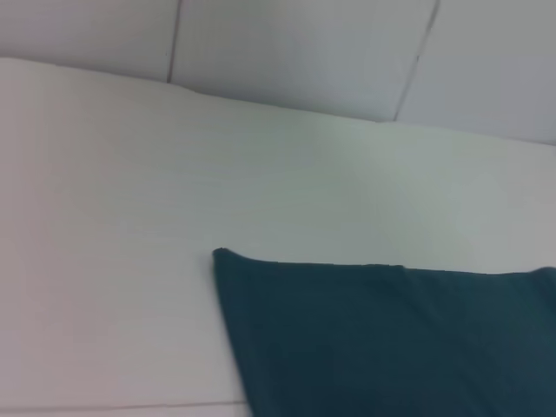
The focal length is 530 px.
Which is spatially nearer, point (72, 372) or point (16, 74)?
point (72, 372)

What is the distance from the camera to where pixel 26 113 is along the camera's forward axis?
606mm

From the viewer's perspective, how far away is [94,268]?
400mm

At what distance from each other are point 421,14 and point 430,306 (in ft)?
1.851

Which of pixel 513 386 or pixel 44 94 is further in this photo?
pixel 44 94

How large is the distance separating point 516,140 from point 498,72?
16.1 cm

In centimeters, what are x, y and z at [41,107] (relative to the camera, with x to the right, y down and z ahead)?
(-27.2, -12.4, 63.0)

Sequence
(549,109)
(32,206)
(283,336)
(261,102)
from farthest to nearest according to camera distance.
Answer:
1. (549,109)
2. (261,102)
3. (32,206)
4. (283,336)

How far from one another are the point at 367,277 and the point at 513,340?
0.432 feet

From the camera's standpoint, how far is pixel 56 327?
340mm

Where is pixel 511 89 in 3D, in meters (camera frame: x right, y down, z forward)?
(0.437, -0.225, 0.979)

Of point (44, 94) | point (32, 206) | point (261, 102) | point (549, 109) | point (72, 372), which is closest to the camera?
point (72, 372)

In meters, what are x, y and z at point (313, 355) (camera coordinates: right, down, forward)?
(0.029, 0.102, 0.376)

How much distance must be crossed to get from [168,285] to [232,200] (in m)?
0.163

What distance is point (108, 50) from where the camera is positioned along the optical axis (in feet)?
2.494

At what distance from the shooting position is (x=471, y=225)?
64.3 cm

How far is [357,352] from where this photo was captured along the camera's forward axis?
39.2cm

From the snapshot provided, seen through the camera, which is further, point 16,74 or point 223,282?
point 16,74

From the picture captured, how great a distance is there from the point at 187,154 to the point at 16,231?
0.791 ft

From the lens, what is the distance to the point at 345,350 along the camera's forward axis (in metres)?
0.389

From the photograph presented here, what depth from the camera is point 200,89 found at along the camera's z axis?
0.825 meters

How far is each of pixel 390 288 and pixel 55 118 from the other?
419 millimetres

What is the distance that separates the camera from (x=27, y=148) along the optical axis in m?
0.536
